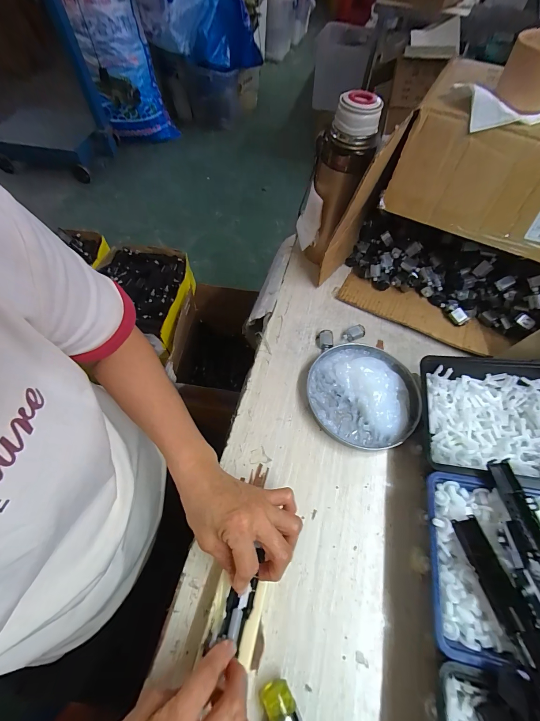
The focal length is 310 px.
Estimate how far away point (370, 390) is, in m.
0.387
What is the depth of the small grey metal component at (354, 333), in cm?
45.1
